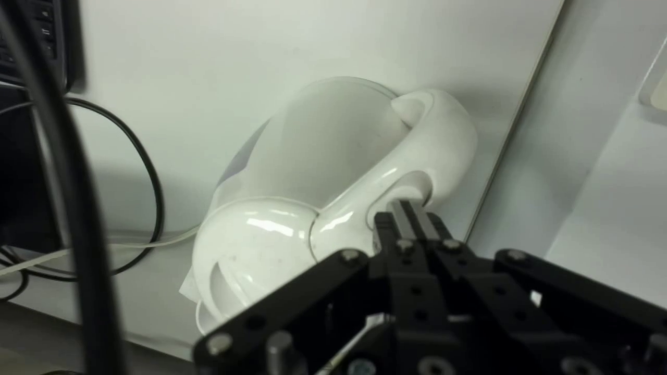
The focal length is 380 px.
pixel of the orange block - orange block not found
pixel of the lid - (255, 245)
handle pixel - (453, 136)
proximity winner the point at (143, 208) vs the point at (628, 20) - the point at (628, 20)
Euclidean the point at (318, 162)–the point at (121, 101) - 13.7 inches
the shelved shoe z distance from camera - not in view
